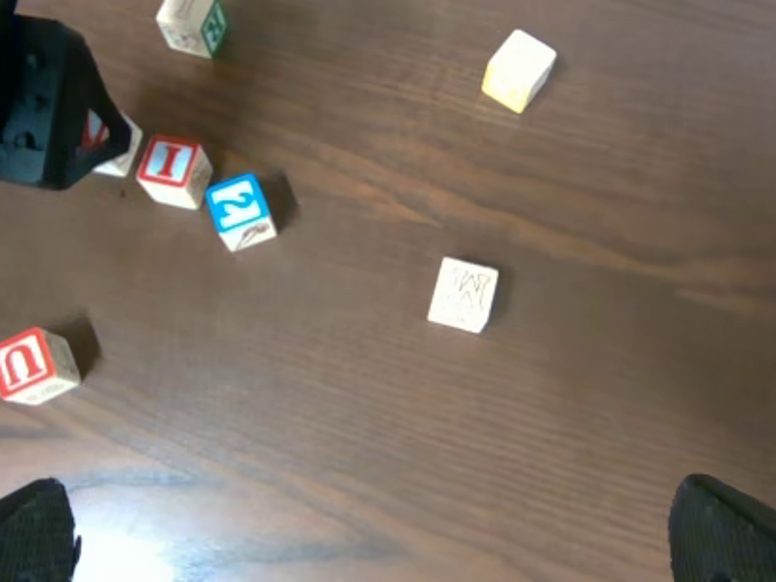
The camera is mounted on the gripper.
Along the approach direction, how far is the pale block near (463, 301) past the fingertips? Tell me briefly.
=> Around 22.3cm to go.
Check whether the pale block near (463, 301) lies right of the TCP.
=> Yes
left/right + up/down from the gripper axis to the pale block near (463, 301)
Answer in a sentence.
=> The gripper should go 5.2cm right and 6.4cm down.
